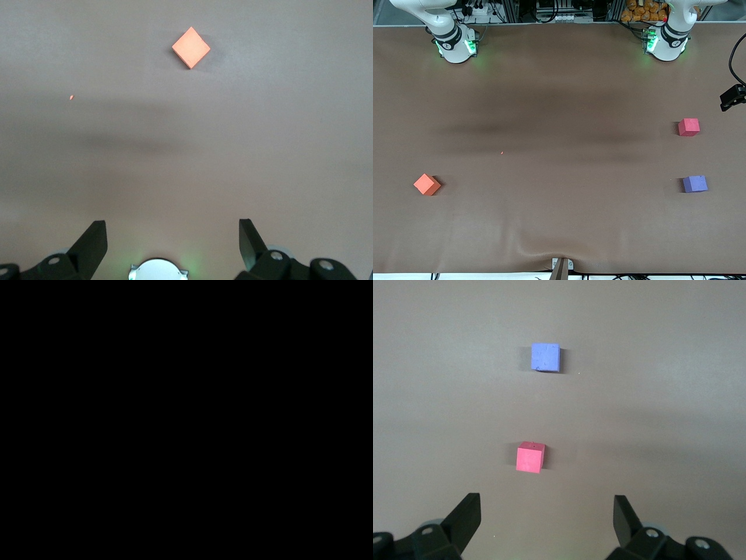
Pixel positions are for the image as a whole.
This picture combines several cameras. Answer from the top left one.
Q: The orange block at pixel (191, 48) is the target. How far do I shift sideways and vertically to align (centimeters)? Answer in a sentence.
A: The move is 2.2cm right and 22.6cm up.
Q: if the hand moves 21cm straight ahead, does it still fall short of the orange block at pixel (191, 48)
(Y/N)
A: Y.
